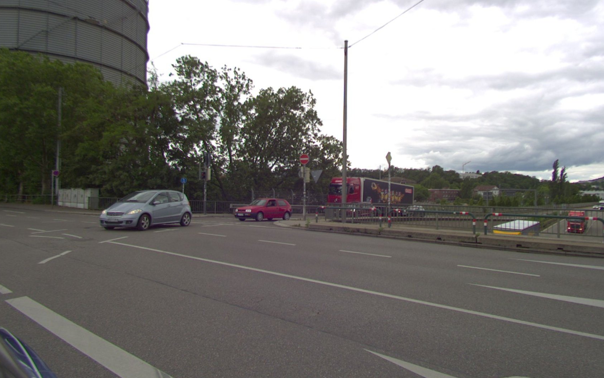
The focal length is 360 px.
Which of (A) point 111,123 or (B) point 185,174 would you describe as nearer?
(A) point 111,123

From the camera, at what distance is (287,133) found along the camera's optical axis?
1426 inches

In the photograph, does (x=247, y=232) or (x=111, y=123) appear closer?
(x=247, y=232)

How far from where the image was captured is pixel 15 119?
2968 centimetres

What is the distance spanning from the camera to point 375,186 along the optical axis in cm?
3831

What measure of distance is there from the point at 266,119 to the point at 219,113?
650cm

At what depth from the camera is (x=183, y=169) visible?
34064 mm

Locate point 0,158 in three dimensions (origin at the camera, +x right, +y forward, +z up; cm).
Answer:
(-3126, 3759, 314)

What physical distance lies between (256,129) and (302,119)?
31.8 feet

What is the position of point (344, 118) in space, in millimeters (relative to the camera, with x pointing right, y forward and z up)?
(2833, 23646, 4611)

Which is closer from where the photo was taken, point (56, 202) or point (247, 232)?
point (247, 232)

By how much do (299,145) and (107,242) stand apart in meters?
29.1

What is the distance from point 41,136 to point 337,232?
28.8m

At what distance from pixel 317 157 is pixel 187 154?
1608cm

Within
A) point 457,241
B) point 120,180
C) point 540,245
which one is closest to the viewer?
point 540,245

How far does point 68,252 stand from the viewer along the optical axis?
8442 mm

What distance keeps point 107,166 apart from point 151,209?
53.0 ft

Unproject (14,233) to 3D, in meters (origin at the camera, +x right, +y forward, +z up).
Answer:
(-9.83, 12.44, -1.46)

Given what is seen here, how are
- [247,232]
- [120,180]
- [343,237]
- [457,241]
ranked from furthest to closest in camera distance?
[120,180], [247,232], [343,237], [457,241]

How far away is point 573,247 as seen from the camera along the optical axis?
961cm

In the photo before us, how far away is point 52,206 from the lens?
2784 cm

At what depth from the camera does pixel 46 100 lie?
30587 millimetres

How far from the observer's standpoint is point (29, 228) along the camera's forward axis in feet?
46.8
